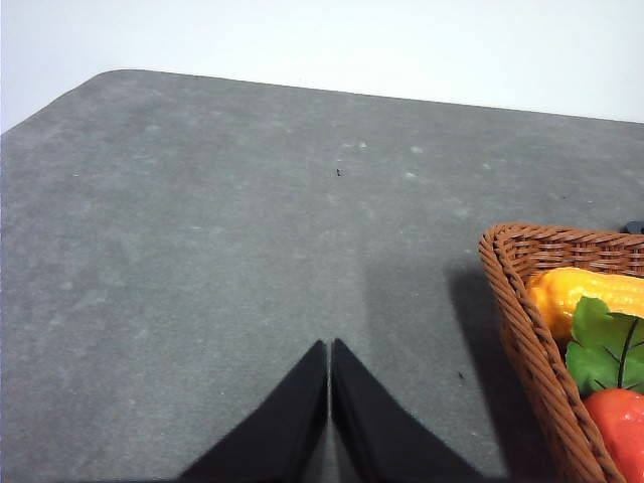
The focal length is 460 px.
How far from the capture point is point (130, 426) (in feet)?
0.74

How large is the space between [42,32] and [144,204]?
1.545ft

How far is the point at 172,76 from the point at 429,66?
39.0cm

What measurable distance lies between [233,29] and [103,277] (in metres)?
0.49

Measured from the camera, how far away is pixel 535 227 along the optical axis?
29.9 cm

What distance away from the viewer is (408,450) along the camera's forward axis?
0.07 meters

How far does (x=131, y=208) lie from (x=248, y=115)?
258mm

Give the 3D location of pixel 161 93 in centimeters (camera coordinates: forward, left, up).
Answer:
(62.9, 23.7, 20.3)

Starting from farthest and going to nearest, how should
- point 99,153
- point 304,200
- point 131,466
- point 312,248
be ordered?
point 99,153
point 304,200
point 312,248
point 131,466

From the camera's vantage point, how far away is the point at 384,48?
684 millimetres

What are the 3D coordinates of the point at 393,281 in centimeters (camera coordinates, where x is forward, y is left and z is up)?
(34.4, -4.4, -3.0)

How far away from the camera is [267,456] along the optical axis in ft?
0.24

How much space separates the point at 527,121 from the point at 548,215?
0.989 feet

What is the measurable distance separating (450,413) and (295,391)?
0.605 ft

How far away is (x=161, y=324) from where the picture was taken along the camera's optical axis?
0.930 feet

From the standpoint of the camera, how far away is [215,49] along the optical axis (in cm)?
68.4

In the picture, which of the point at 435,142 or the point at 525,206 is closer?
the point at 525,206

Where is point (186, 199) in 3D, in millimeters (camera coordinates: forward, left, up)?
(406, 131, 37)

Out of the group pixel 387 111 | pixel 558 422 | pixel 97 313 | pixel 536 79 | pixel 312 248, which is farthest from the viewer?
pixel 536 79

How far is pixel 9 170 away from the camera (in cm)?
41.3

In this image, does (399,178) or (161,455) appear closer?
(161,455)

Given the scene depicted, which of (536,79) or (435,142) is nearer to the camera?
(435,142)

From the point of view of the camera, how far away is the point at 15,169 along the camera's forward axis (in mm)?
415
